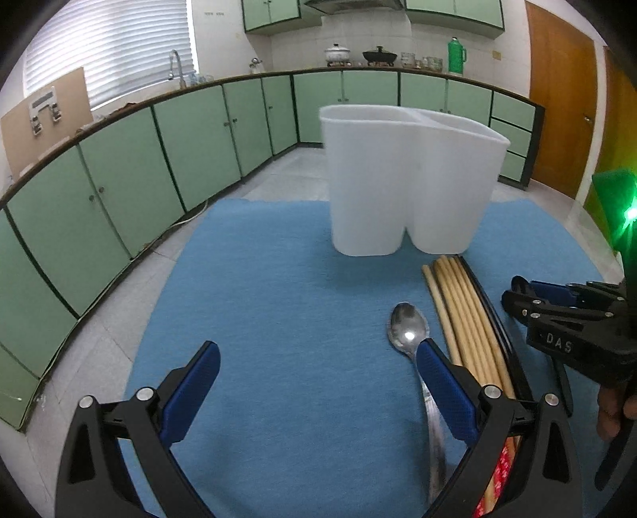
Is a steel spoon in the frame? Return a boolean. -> True
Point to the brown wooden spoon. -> Not in view
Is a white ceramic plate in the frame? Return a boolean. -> False
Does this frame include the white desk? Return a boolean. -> False
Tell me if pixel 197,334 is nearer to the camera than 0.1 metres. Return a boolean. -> False
